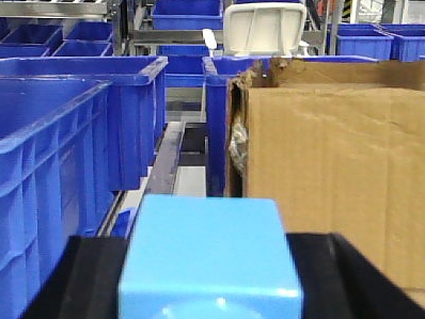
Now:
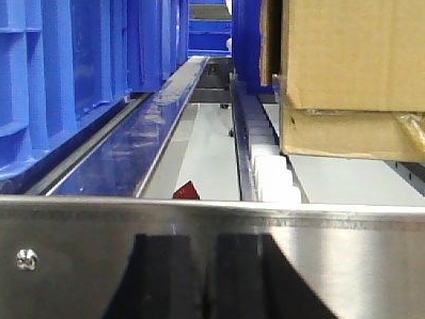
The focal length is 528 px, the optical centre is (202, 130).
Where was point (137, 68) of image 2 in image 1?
[117, 172]
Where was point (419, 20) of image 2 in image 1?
[354, 212]
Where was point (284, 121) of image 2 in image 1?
hidden
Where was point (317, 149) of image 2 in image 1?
hidden
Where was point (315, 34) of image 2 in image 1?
hidden
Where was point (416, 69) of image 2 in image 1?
hidden
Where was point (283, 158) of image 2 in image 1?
hidden
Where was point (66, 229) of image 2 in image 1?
out of view
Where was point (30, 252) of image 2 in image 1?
out of view
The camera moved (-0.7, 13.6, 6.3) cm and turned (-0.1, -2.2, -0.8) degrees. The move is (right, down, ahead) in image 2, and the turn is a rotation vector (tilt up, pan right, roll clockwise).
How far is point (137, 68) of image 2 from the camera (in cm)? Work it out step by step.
Same point in image 1: (117, 172)
Lens distortion: small
With the camera's turn undone = (117, 172) rotated by (0.1, 2.2, 0.8) degrees = (137, 170)
Shift in y = 170 - 68 = 102 px
Pixels from centre = 170 - 130 = 40 px
Depth = (focal length * move down - pixels from centre * move ahead) / shift = (528 * 13.6 - 40 * 6.3) / 102 = (7180.8 - 252) / 102 = 6928.8 / 102 = 67.9 cm
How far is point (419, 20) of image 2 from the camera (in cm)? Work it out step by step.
Same point in image 1: (354, 212)
Lens distortion: small
With the camera's turn undone = (354, 212) rotated by (0.1, 2.2, 0.8) degrees = (375, 214)
Shift in y = 214 - 20 = 194 px
Pixels from centre = 214 - 130 = 84 px
Depth = (focal length * move down - pixels from centre * move ahead) / shift = (528 * 13.6 - 84 * 6.3) / 194 = (7180.8 - 529.2) / 194 = 6651.6 / 194 = 34.3 cm
